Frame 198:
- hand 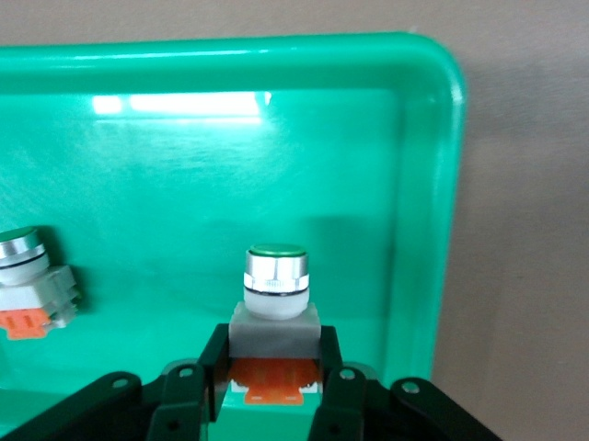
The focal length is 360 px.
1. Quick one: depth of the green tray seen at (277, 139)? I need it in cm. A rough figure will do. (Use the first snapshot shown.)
roughly 19 cm
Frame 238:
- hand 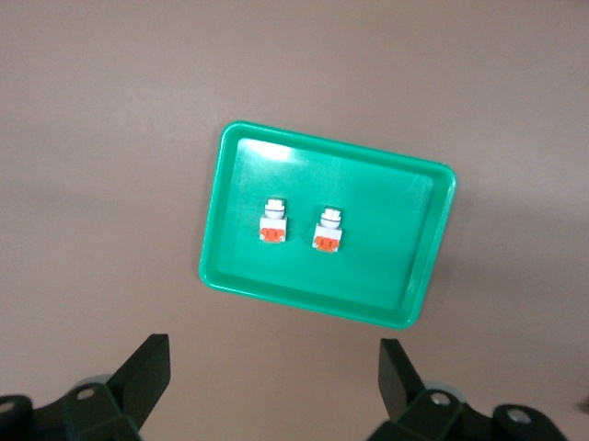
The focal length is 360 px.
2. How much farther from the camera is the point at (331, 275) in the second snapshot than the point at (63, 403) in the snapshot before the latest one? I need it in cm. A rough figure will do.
46 cm
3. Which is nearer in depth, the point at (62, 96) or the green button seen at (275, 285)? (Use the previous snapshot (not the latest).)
the green button seen at (275, 285)
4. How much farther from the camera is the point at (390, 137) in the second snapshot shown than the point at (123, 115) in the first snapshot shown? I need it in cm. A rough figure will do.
32 cm
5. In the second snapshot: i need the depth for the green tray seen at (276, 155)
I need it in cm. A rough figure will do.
roughly 52 cm
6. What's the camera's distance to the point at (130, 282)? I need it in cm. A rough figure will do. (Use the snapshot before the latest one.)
roughly 23 cm
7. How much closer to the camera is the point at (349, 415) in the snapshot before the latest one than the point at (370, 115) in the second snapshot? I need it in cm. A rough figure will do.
42 cm
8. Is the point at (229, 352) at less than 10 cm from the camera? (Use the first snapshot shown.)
no
